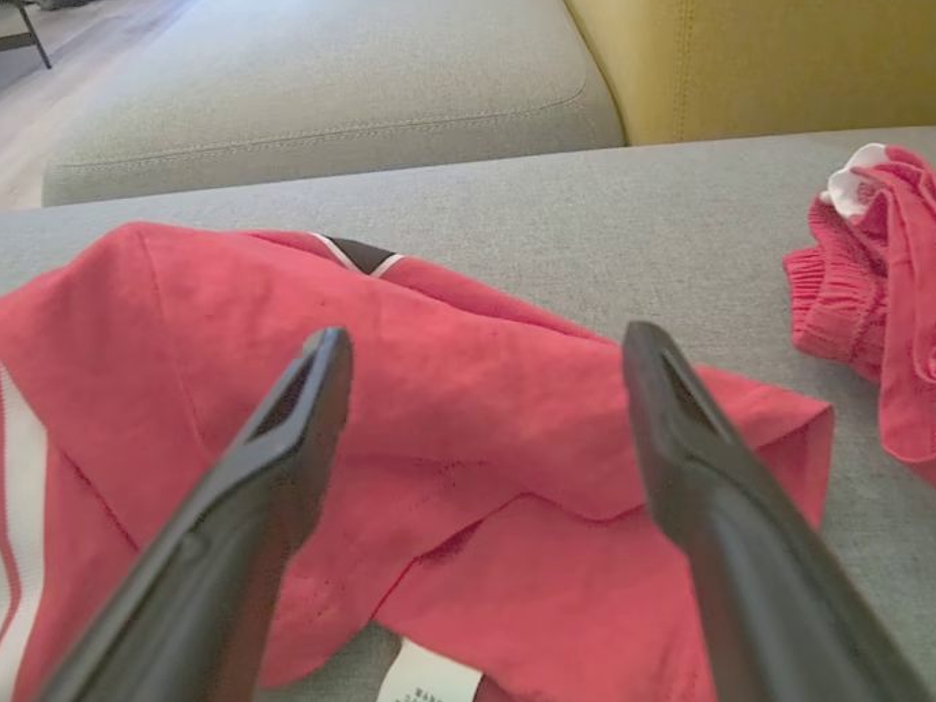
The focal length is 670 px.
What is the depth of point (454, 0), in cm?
79.2
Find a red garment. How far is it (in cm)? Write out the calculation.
Location: (485, 547)
Edges: (345, 641), (359, 246)
Size in pixels = √((359 − 345)² + (641 − 246)²) = 395 px
Actual size ≈ 11.9 cm
Depth = focal length × actual size ÷ size in pixels = 670 × 11.9 ÷ 395 = 20.2 cm
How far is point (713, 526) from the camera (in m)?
0.075
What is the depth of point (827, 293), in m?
0.222
